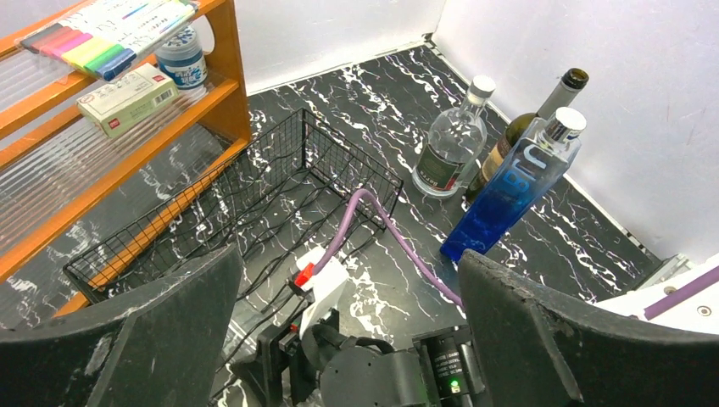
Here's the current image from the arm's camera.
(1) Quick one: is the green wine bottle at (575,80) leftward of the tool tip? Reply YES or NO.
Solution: NO
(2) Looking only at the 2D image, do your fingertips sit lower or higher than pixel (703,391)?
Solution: The fingertips are higher in the 2D image.
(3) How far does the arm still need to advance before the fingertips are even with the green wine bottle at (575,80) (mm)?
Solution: About 328 millimetres along the axis.
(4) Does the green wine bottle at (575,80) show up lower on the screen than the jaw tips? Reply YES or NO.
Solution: NO.
